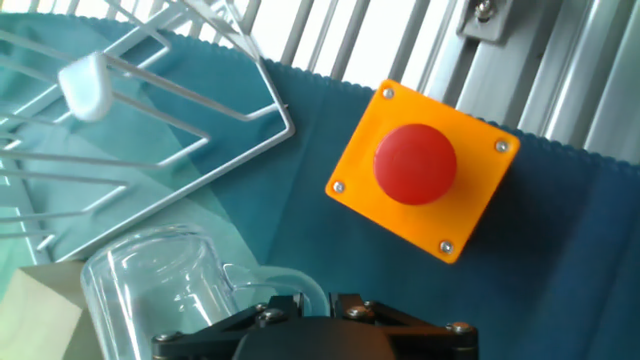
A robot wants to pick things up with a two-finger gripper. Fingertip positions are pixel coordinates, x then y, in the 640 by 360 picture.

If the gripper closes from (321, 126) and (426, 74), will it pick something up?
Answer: No

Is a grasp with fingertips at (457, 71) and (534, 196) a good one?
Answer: No

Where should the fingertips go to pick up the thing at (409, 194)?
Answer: [[365, 199], [469, 134]]

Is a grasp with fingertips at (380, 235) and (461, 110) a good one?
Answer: Yes

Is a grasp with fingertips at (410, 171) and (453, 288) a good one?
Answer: No

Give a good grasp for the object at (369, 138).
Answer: [[381, 237], [456, 106]]

